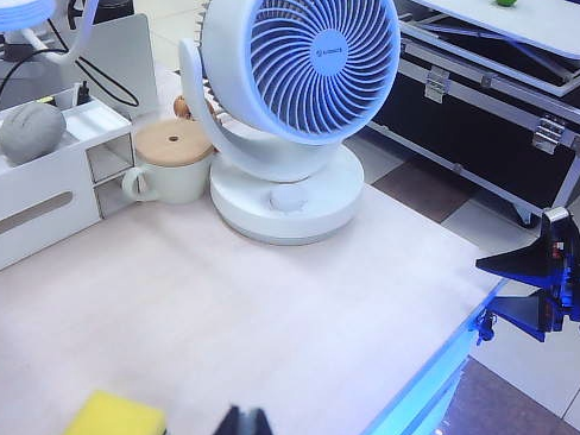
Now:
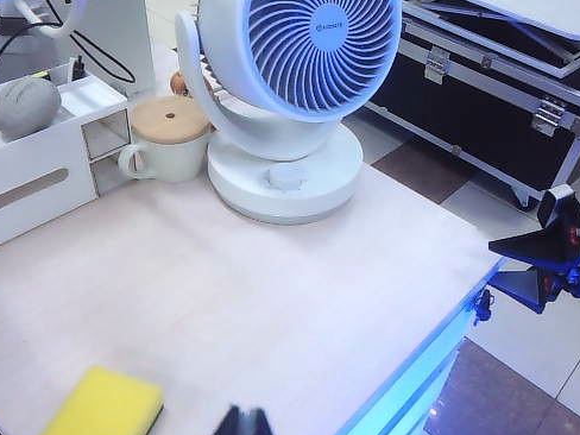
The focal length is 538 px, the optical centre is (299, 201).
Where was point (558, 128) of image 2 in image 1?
[558, 146]
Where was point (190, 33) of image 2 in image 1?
[193, 59]
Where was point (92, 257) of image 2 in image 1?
[95, 279]
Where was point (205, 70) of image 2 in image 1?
[207, 94]
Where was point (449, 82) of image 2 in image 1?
[450, 101]
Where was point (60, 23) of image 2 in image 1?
[65, 49]
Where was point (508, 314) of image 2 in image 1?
[511, 336]
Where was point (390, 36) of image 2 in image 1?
[389, 59]
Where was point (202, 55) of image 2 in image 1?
[205, 79]
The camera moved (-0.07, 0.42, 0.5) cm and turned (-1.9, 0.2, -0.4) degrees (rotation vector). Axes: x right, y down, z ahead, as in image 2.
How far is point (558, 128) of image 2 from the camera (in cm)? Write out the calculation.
Same point in image 1: (558, 146)
Lens distortion: small
Corrected for the turn = (558, 146) rotated by (1.9, -0.2, 0.4) degrees = (557, 130)
Disparity in y = 130 - 128 = 2 px, too small to triangulate
Estimated depth ≈ 162.0 cm
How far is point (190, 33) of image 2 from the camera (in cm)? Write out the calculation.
Same point in image 1: (193, 59)
Lens distortion: small
Corrected for the turn = (193, 59) rotated by (1.9, -0.2, 0.4) degrees = (191, 39)
Disparity in y = 39 - 33 = 6 px, too small to triangulate
Estimated depth ≈ 58.7 cm
